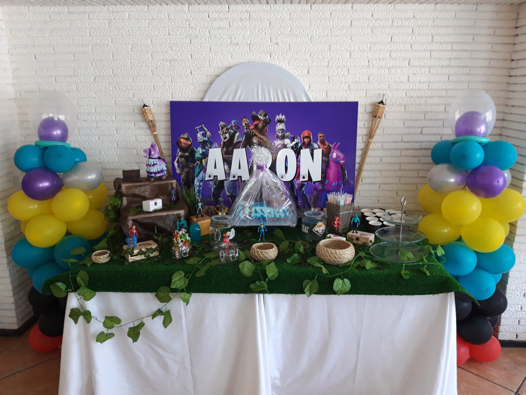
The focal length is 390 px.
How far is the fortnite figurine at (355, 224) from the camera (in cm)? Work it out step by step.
Endpoints: (356, 213), (356, 232)
Physical span: about 10.2 cm
Apparent span = 232 - 213 = 19 px
Depth = focal length * physical span / apparent span = 390 * 10.2 / 19 = 209.4 cm
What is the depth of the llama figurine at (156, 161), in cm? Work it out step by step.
Endpoints: (153, 142), (157, 176)
Physical span: about 20.3 cm
Apparent span = sqrt((157 - 153)^2 + (176 - 142)^2) = 34 px
Depth = focal length * physical span / apparent span = 390 * 20.3 / 34 = 232.9 cm
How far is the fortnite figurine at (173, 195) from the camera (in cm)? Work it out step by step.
Endpoints: (172, 187), (173, 204)
Physical span: about 10.3 cm
Apparent span = sqrt((173 - 172)^2 + (204 - 187)^2) = 17 px
Depth = focal length * physical span / apparent span = 390 * 10.3 / 17 = 236.3 cm
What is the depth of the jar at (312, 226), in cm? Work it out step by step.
Endpoints: (313, 209), (313, 242)
Physical span: about 17.8 cm
Apparent span = 242 - 209 = 33 px
Depth = focal length * physical span / apparent span = 390 * 17.8 / 33 = 210.4 cm
